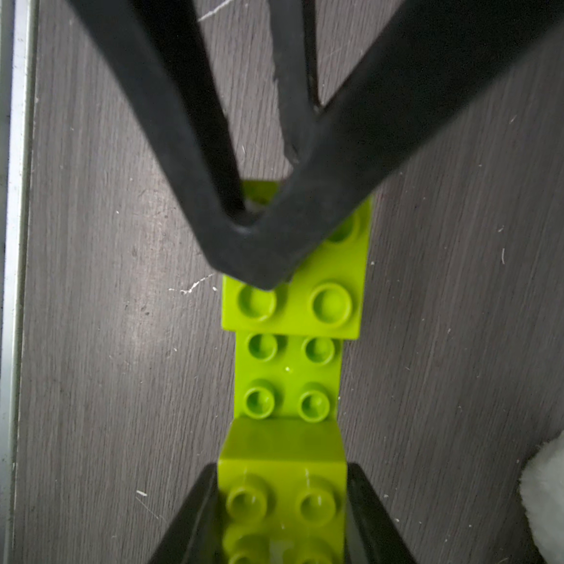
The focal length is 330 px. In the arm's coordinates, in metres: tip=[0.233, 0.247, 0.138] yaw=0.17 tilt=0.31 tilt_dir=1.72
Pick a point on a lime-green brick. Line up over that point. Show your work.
Lime-green brick: pixel (287, 368)
Going straight down, the gripper lands at: (289, 341)
Error right in the picture ≈ -0.002 m
Error up in the picture ≈ 0.030 m (as if seen from straight overhead; perspective puts the point's pixel below the landing spot)
Picture right, in the arm's axes = (cos(yaw), sin(yaw)) = (cos(0.17), sin(0.17)) = (0.986, 0.169)
Picture up, in the arm's axes = (-sin(yaw), cos(yaw)) = (-0.169, 0.986)
Move = error right · picture right + error up · picture up = -0.002 · (0.986, 0.169) + 0.030 · (-0.169, 0.986) = (-0.007, 0.029) m
New position = tip + move = (0.233, 0.247) + (-0.007, 0.029) = (0.226, 0.276) m
Distance to move = √((-0.007)² + 0.029²) = 0.030 m
Already lined up (within 0.02 m)? 0.030 ≥ 0.02, so no
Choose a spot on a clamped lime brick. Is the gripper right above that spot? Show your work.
Clamped lime brick: pixel (281, 463)
Going straight down, the gripper lands at: (289, 341)
Error right in the picture ≈ -0.003 m
Error up in the picture ≈ 0.015 m (as if seen from straight overhead; perspective puts the point's pixel below the landing spot)
Picture right, in the arm's axes = (cos(yaw), sin(yaw)) = (cos(0.17), sin(0.17)) = (0.986, 0.169)
Picture up, in the arm's axes = (-sin(yaw), cos(yaw)) = (-0.169, 0.986)
Move = error right · picture right + error up · picture up = -0.003 · (0.986, 0.169) + 0.015 · (-0.169, 0.986) = (-0.005, 0.014) m
New position = tip + move = (0.233, 0.247) + (-0.005, 0.014) = (0.228, 0.261) m
Distance to move = √((-0.005)² + 0.014²) = 0.015 m
Lined up (within 0.02 m)? 0.015 < 0.02, so yes
